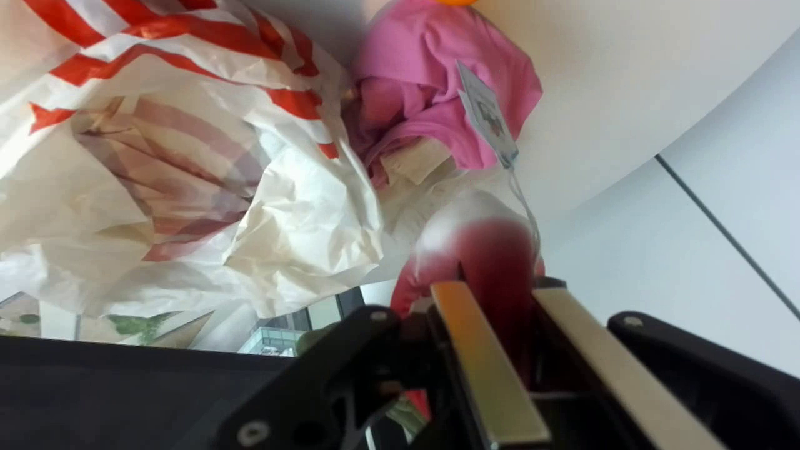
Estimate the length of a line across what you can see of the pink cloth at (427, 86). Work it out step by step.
Real span ≈ 17.4 cm
Edge pixels: (357, 99), (532, 67)
Span in the image = √((532 − 357)² + (99 − 67)²) = 178 px
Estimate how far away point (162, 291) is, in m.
0.502
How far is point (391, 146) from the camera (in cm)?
47.9
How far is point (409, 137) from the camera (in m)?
0.471
